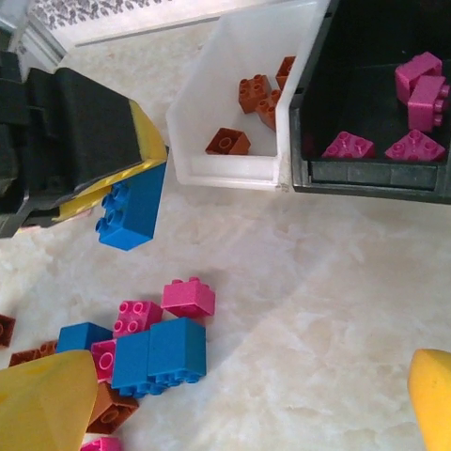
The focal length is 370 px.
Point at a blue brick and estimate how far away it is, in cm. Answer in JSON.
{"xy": [126, 227], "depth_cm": 20.1}
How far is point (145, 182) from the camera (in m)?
0.217
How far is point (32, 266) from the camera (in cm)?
43.1
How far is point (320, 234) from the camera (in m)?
0.305
